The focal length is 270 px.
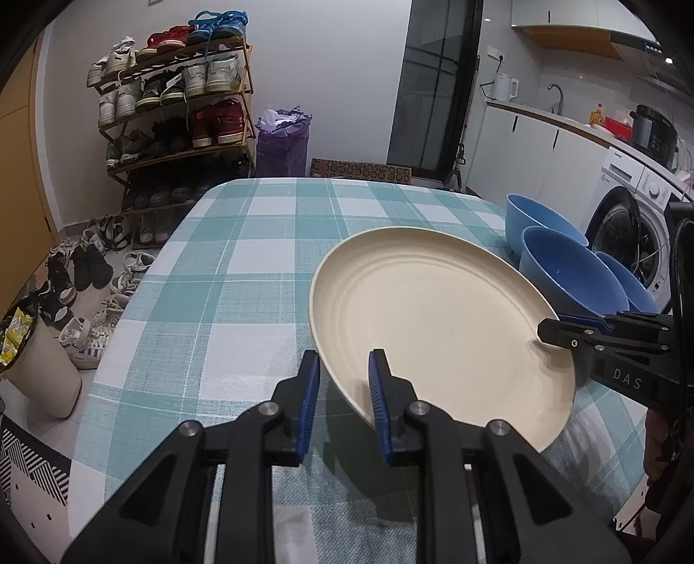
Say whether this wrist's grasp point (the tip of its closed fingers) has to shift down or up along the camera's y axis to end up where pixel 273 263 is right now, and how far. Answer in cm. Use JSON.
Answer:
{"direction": "up", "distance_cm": 6.3}

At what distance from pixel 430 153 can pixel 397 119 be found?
1.305 ft

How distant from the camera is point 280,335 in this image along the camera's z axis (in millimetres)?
218

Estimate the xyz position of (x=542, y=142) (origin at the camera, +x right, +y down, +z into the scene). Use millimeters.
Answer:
(1193, -883, 1091)

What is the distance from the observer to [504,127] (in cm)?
138.4

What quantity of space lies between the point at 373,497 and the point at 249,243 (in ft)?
1.00

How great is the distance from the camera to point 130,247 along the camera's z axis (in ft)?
3.27

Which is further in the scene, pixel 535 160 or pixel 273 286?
pixel 535 160

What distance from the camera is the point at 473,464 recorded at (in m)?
0.06

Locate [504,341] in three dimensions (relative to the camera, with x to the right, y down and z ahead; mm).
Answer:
(121, 41, 174)

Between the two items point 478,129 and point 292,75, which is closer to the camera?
point 292,75

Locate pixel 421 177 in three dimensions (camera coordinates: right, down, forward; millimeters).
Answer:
(618, -892, 1949)

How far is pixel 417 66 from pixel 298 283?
1970mm

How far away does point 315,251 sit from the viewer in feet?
1.06

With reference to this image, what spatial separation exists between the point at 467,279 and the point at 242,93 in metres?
0.96

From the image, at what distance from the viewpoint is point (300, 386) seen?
3.62 inches

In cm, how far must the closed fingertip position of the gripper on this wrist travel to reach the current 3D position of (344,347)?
2.1

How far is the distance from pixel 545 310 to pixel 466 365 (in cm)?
9.5

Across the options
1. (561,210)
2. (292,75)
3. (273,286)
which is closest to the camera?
(273,286)

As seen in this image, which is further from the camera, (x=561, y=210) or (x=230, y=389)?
(x=561, y=210)

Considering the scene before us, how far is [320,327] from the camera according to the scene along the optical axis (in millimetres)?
146

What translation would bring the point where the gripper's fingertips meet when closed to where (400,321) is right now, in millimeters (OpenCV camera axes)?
(38, -12, 45)

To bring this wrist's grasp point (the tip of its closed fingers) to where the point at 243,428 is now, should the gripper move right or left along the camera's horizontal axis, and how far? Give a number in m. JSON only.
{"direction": "left", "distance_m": 0.029}

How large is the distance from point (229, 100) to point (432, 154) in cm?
159.8

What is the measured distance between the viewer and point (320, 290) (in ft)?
0.53

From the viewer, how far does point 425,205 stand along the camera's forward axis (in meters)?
0.49

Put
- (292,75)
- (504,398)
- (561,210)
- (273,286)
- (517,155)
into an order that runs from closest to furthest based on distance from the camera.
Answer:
(504,398) < (273,286) < (292,75) < (561,210) < (517,155)
